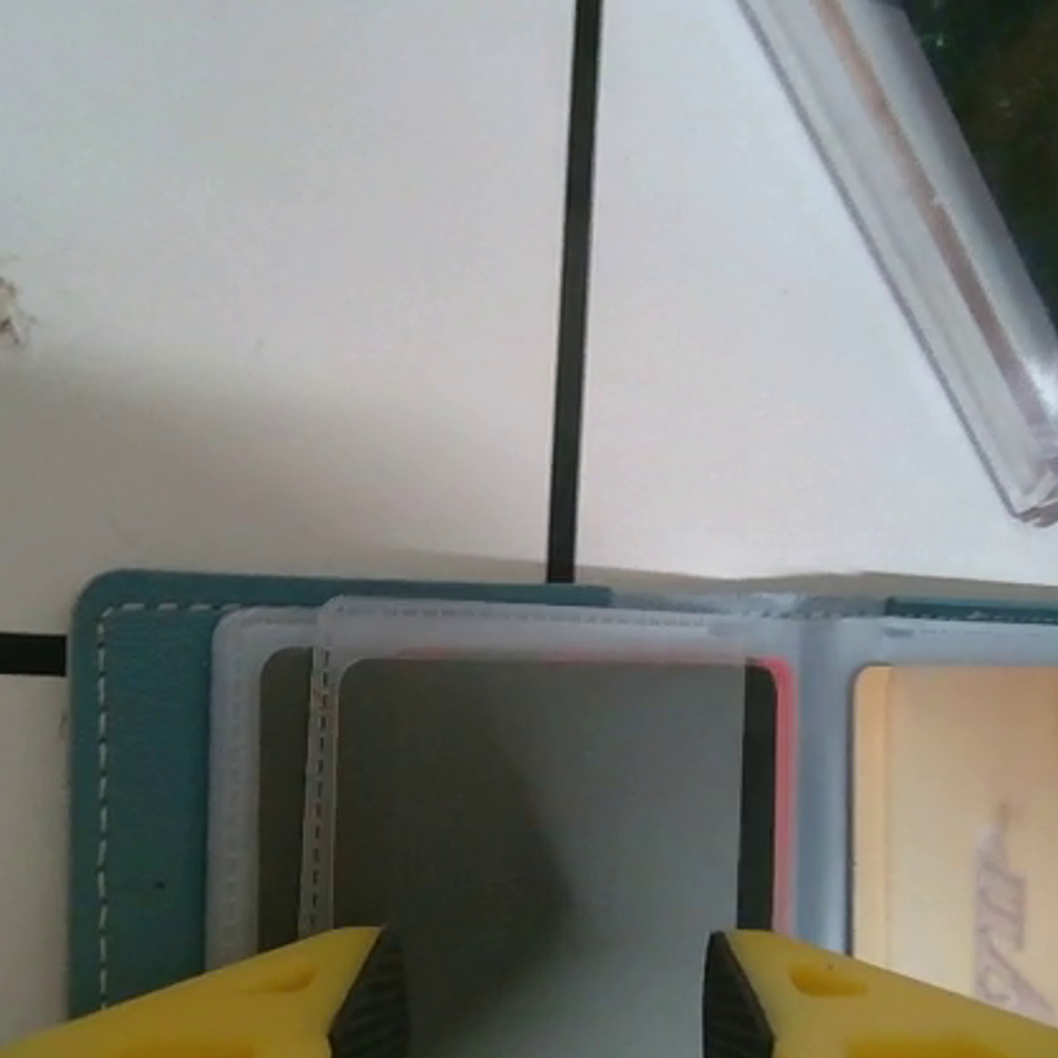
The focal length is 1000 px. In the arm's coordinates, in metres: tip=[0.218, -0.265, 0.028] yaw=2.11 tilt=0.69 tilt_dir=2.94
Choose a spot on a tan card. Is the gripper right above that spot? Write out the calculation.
Tan card: at (991, 864)
Where the gripper would land: (500, 942)
Gap right in the picture: about 0.073 m
Gap up in the picture: about 0.001 m
Picture right, in the arm's axes = (cos(yaw), sin(yaw)) = (cos(2.11), sin(2.11)) = (-0.513, 0.858)
Picture up, in the arm's axes = (-sin(yaw), cos(yaw)) = (-0.858, -0.513)
Move = gap right * picture right + gap up * picture up = 0.073 * (-0.513, 0.858) + 0.001 * (-0.858, -0.513) = (-0.038, 0.062) m
New position = tip + move = (0.218, -0.265) + (-0.038, 0.062) = (0.180, -0.203) m
Length of the move = sqrt((-0.038)^2 + 0.062^2) = 0.073 m
Lined up (within 0.02 m)? 0.073 >= 0.02, so no
